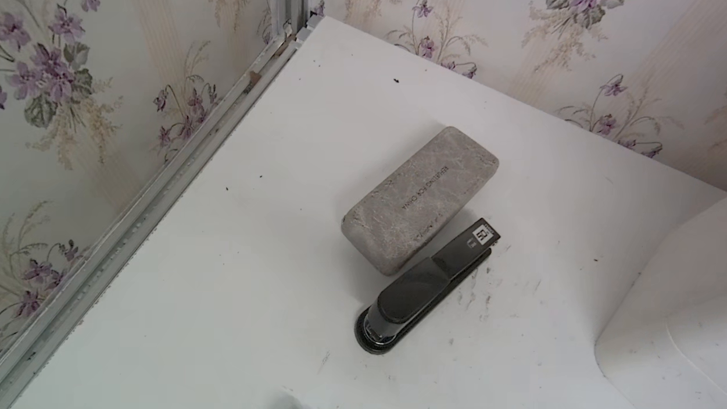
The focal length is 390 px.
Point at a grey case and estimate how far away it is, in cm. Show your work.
Pixel: (423, 194)
Edges: (394, 171), (446, 223)
Span in the image = √((446 − 394)² + (223 − 171)²) = 74 px
Physical span ≈ 6.5 cm
Depth = focal length × physical span / span in the image = 390 × 6.5 / 74 = 34.3 cm
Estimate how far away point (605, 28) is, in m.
0.394
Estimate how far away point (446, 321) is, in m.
0.340
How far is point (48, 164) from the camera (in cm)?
31.3
